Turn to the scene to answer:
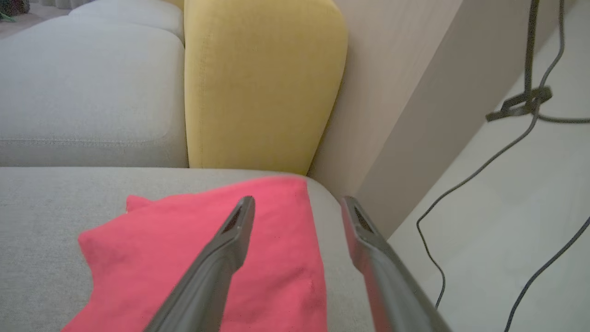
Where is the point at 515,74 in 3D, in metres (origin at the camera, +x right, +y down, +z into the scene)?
(0.426, -0.212, 0.420)

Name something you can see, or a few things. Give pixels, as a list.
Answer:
- folded garment (138, 249)

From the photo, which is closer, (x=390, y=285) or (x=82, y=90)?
(x=390, y=285)

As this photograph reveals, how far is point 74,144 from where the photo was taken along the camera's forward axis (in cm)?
42.3

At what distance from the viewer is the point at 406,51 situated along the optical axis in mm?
343

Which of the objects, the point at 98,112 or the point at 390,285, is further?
the point at 98,112

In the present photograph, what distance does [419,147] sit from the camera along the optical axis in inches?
18.53

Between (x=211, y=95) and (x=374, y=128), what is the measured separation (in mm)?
305

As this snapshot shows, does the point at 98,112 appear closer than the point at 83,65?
Yes

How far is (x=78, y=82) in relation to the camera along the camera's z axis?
54.8cm

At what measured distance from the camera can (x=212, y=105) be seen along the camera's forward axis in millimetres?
423

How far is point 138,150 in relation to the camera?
1.587 feet

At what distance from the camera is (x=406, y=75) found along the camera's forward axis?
354 mm

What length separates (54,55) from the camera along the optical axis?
626 millimetres

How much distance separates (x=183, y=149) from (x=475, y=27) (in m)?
0.602

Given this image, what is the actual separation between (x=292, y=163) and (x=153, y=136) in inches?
13.14

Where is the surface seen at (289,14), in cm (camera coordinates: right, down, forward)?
(-1.1, -28.7, 37.8)

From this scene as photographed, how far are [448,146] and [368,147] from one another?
0.212 m
